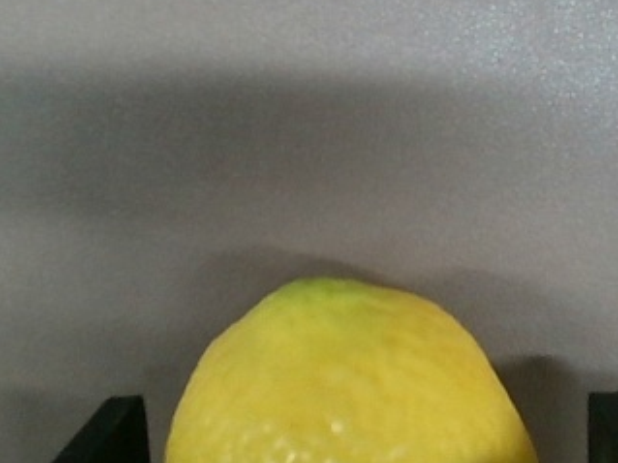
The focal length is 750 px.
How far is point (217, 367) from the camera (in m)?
0.122
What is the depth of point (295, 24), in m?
0.154
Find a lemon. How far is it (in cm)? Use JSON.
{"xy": [351, 454], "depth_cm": 10.8}
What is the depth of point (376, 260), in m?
0.157
